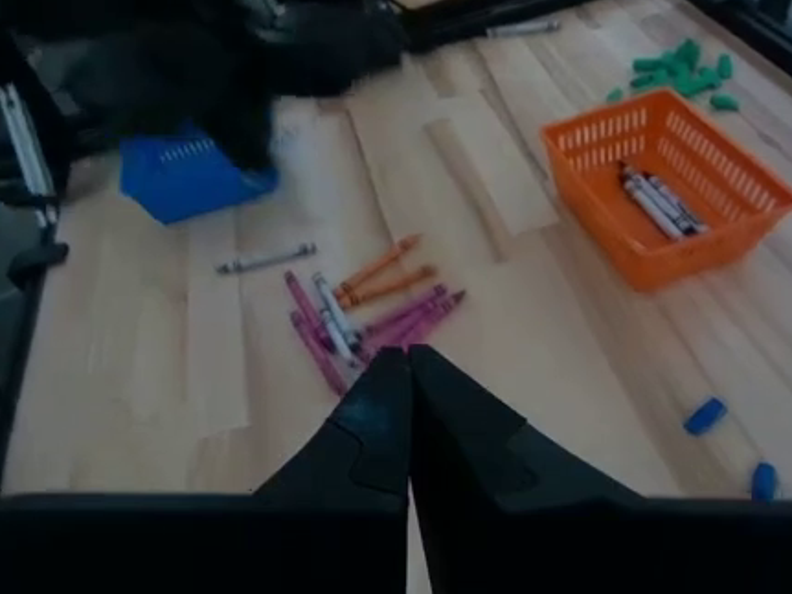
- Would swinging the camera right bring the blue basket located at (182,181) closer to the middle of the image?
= no
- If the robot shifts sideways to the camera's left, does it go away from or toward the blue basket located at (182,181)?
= toward
